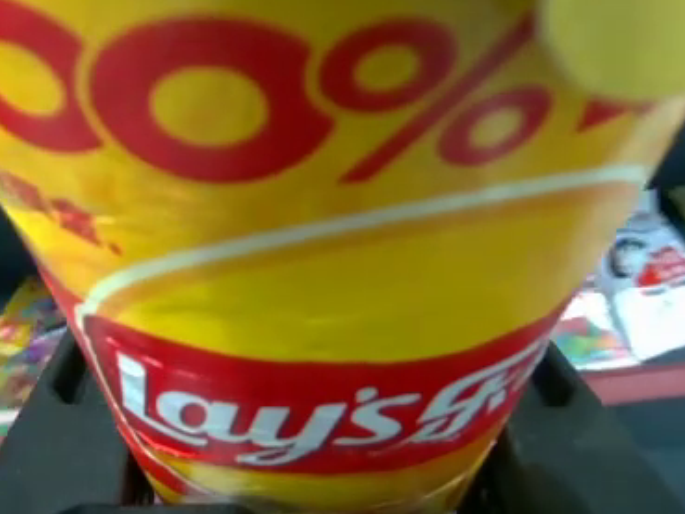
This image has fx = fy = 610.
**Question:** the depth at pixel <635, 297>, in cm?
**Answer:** ~79.7cm

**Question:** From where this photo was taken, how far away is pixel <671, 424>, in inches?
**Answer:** ~46.0in

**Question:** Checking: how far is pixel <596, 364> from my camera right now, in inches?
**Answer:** ~29.5in

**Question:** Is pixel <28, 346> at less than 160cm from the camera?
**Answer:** yes

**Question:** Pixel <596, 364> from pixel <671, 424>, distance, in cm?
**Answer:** ~53.2cm

